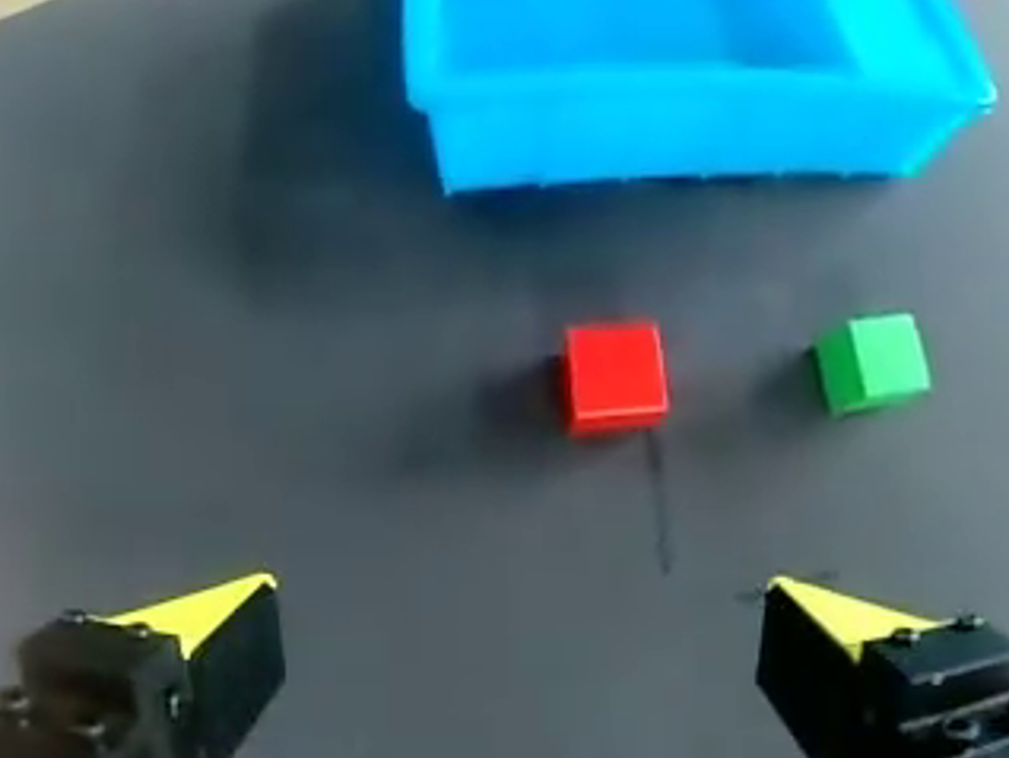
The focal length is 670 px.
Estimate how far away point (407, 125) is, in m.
0.275
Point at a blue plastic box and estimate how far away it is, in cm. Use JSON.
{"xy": [680, 14], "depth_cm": 29.2}
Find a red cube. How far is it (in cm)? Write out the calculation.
Position in the image: (613, 379)
Edge pixels: (562, 382), (664, 376)
Span in the image = sqrt((664 - 562)^2 + (382 - 376)^2) = 102 px
Actual span: about 3.3 cm
Depth = focal length * actual span / span in the image = 670 * 3.3 / 102 = 21.7 cm
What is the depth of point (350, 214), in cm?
26.2
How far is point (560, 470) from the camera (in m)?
0.231
